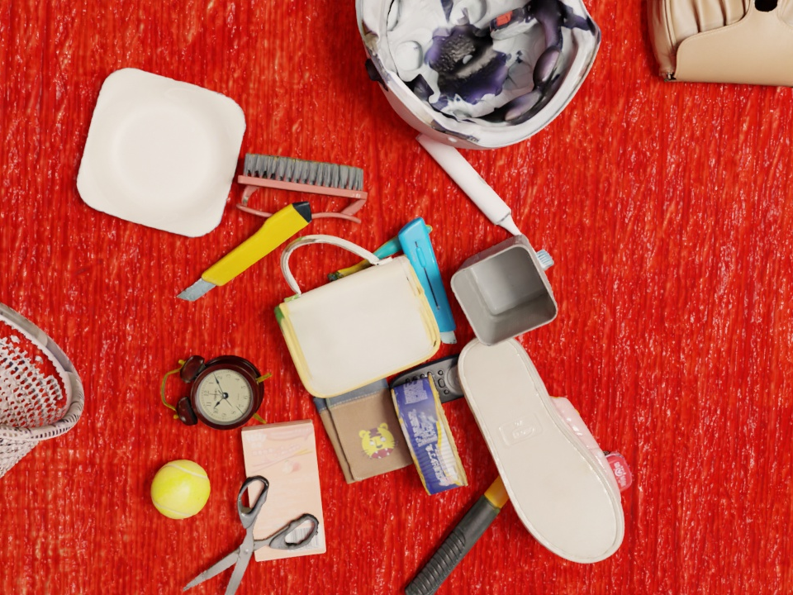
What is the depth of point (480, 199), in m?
0.874
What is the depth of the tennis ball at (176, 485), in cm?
85.7
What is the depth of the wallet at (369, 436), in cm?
88.6
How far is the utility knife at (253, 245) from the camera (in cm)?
84.9
